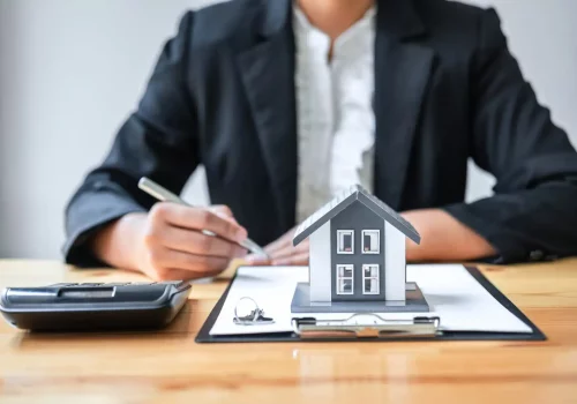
Determine the distance from the model house @ (356, 254) to the spot at pixel (119, 83).
A) 175 centimetres
B) 95 centimetres

B

From the camera, how far is the black clipboard?
A) 71 centimetres
B) 46 centimetres
C) 19 centimetres
D) 30 centimetres

A

Which of the blazer sleeve @ (140, 152) and the model house is at the front, depth-wise?
A) the blazer sleeve
B) the model house

B

What depth does the camera see the clipboard metal clip at?
A) 43 centimetres
B) 71 centimetres

B

Given the spot at pixel (328, 341) and the silver pen, return the one farther from the camera.
A) the spot at pixel (328, 341)
B) the silver pen

B

What's the distance from my viewpoint to the spot at pixel (119, 83)?
A) 284 centimetres
B) 54 centimetres
C) 94 centimetres
D) 164 centimetres

D

